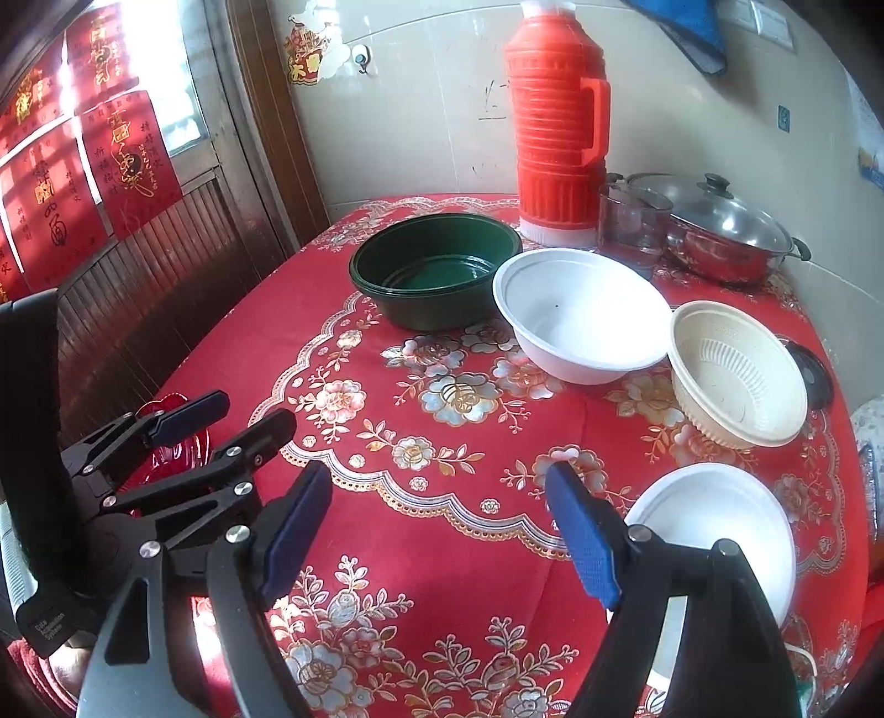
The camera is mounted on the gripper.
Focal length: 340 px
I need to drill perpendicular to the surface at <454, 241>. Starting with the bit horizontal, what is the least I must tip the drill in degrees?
Around 10 deg.
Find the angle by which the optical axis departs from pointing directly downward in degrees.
Around 46 deg.
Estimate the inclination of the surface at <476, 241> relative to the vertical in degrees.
Around 10 deg.
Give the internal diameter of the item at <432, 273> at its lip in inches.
Around 6 in.
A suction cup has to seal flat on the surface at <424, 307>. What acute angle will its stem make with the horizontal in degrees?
Around 21 deg.
